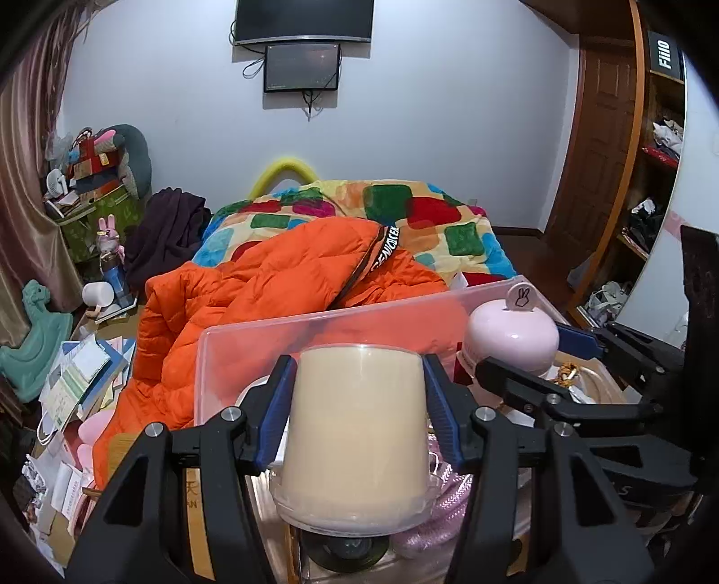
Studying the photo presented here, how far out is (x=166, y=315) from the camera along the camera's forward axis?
0.29m

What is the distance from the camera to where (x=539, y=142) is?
1629 millimetres

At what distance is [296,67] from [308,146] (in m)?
0.49

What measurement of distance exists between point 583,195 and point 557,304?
3.144ft

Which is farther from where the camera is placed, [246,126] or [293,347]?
[246,126]

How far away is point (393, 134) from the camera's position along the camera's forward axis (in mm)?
1483

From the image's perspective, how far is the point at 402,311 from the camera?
0.607ft

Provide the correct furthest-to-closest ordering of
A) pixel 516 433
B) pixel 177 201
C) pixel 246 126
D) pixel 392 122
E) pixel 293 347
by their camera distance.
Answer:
pixel 392 122 > pixel 246 126 > pixel 177 201 > pixel 293 347 > pixel 516 433

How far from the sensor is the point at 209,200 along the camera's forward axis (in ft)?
4.76

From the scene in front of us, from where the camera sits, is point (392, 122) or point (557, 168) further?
point (557, 168)

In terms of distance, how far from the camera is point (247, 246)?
1.986ft

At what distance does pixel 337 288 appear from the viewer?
276mm

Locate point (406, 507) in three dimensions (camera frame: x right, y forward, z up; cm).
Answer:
(1.5, 6.8, -7.1)

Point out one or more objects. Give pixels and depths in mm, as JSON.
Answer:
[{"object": "patchwork blanket", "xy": [404, 215], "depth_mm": 791}, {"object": "orange jacket", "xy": [270, 287], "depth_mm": 253}]

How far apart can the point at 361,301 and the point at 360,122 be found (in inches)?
58.04

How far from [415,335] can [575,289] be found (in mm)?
1946

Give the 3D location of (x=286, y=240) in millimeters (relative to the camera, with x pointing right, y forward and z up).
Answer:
(-80, 294, 55)

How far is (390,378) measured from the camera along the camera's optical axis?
9.3cm
